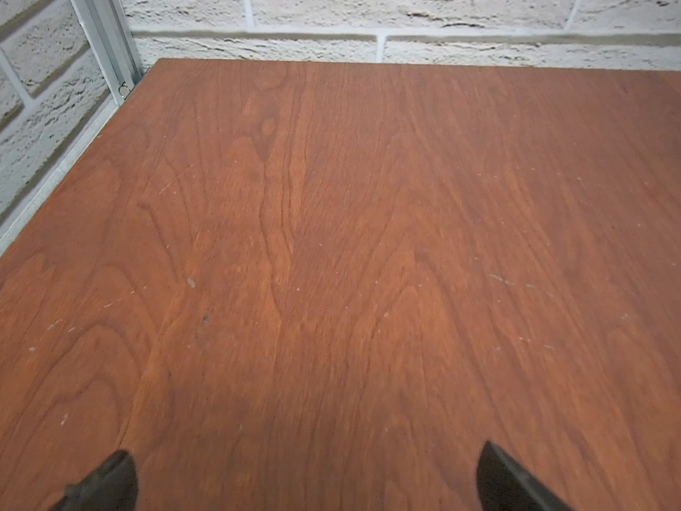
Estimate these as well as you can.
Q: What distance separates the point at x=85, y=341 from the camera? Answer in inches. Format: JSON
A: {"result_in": 6.8}
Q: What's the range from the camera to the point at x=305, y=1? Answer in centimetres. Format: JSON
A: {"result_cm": 35.2}
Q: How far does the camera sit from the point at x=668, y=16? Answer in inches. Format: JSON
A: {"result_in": 14.3}
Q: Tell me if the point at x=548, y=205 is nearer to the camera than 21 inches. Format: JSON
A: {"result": true}
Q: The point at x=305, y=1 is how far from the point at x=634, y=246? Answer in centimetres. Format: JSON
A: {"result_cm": 34.0}
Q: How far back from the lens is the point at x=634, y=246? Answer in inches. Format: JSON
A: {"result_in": 9.0}
